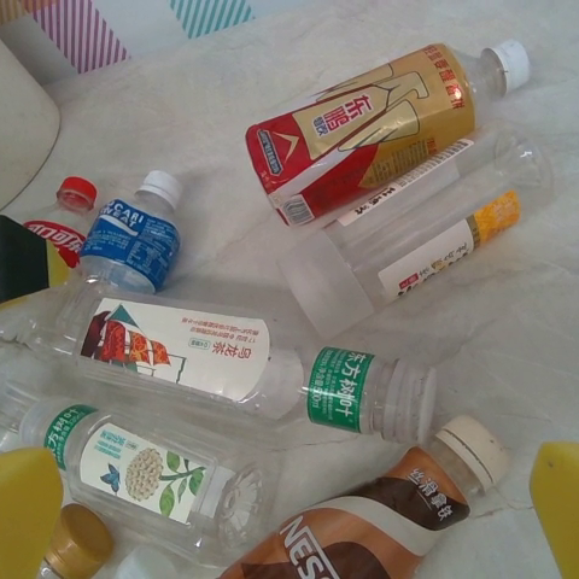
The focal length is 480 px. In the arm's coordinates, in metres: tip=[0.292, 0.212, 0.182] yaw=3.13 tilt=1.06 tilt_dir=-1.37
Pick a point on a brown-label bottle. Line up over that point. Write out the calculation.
Brown-label bottle: pixel (373, 531)
Going straight down, the gripper lands at: (405, 530)
Offset right in the image ≈ -0.013 m
Offset up in the image ≈ -0.001 m
Image right, in the arm's axes = (cos(yaw), sin(yaw)) = (cos(3.13), sin(3.13)) = (-1.000, 0.012)
Image up, in the arm's axes = (-sin(yaw), cos(yaw)) = (-0.012, -1.000)
Move = offset right × image right + offset up × image up = -0.013 × (-1.000, 0.012) + (-0.001) × (-0.012, -1.000) = (0.013, 0.001) m
Target = tip + move = (0.292, 0.212) + (0.013, 0.001) = (0.305, 0.213) m
Length of the move = √(0.013² + 0.001²) = 0.013 m
Lined up to begin with (within 0.02 m)? 0.013 < 0.02, so yes
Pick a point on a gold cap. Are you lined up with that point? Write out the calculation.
Gold cap: pixel (81, 545)
Going straight down, the gripper lands at: (405, 530)
Offset right in the image ≈ -0.174 m
Offset up in the image ≈ -0.001 m
Image right, in the arm's axes = (cos(yaw), sin(yaw)) = (cos(3.13), sin(3.13)) = (-1.000, 0.012)
Image up, in the arm's axes = (-sin(yaw), cos(yaw)) = (-0.012, -1.000)
Move = offset right × image right + offset up × image up = -0.174 × (-1.000, 0.012) + (-0.001) × (-0.012, -1.000) = (0.174, -0.001) m
Target = tip + move = (0.292, 0.212) + (0.174, -0.001) = (0.466, 0.211) m
Length of the move = √(0.174² + (-0.001)²) = 0.174 m
Lined up (within 0.02 m)? 0.174 ≥ 0.02, so no
